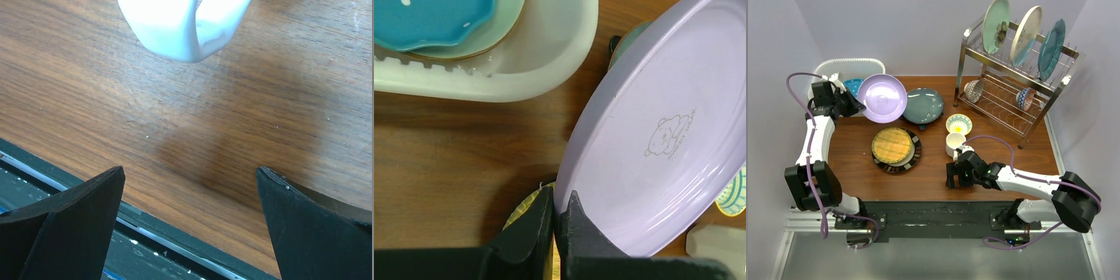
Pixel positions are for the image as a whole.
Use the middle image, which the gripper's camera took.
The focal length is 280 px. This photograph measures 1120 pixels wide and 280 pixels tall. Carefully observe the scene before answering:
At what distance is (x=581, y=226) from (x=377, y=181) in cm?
26.4

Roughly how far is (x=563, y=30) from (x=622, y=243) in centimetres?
18.1

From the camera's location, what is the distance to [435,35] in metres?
0.260

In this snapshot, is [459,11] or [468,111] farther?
[468,111]

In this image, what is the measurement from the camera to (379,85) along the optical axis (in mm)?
155

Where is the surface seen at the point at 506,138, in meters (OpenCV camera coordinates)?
(-0.064, -0.002, 0.336)

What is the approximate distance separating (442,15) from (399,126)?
0.118 metres

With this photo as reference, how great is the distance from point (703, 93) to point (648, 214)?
0.323 ft

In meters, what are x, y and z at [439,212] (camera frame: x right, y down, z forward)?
(-0.129, 0.079, 0.300)

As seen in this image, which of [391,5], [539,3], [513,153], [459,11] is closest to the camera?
[391,5]

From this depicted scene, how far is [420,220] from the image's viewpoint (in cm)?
29.2

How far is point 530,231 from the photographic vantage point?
87mm

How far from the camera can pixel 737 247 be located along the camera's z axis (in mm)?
380

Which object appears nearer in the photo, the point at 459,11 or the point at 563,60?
the point at 563,60

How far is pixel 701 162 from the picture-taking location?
0.217 m

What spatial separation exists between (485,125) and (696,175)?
0.757ft

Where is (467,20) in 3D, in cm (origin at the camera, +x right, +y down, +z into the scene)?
(-9.0, -11.7, 27.6)

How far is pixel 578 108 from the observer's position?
382mm

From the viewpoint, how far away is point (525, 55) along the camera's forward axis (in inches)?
12.17

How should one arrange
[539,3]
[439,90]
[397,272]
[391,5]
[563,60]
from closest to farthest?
[397,272] → [439,90] → [563,60] → [391,5] → [539,3]

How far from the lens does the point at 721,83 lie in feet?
0.575

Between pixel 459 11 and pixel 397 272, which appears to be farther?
pixel 459 11

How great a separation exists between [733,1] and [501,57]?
248 millimetres
